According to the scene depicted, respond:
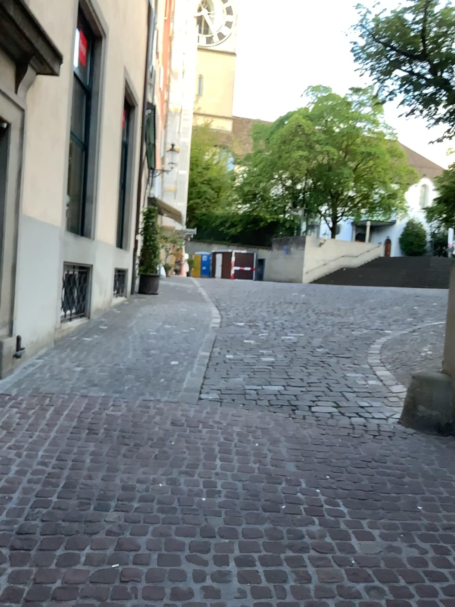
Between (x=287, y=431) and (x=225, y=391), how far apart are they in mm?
1043

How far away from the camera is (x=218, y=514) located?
8.66 ft

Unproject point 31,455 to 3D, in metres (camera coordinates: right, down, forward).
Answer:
(-1.23, 1.00, 3.19)

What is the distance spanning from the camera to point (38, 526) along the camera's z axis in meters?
2.43

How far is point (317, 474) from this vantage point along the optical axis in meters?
3.20

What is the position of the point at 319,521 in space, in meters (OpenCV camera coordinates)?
(0.48, 1.17, 2.63)

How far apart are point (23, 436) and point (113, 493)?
1044 mm

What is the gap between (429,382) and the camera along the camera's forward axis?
158 inches

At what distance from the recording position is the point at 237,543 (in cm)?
239

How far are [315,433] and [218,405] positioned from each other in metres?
0.96

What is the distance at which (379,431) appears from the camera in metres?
4.02

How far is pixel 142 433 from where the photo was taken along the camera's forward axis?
12.0 feet

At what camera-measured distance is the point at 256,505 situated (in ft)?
9.07

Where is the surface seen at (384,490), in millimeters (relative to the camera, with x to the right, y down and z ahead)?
(936, 1153, 3014)

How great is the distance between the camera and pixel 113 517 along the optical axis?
8.38 feet

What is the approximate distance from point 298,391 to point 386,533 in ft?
7.68
